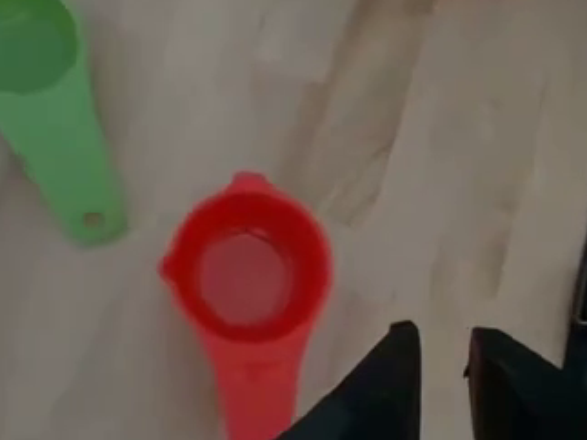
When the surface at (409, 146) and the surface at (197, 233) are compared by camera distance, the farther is the surface at (409, 146).
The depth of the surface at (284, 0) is 371 millimeters.
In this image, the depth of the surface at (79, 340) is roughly 307 millimeters.
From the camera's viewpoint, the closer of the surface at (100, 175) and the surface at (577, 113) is the surface at (100, 175).
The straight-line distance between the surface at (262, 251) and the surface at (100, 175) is 87 millimeters.
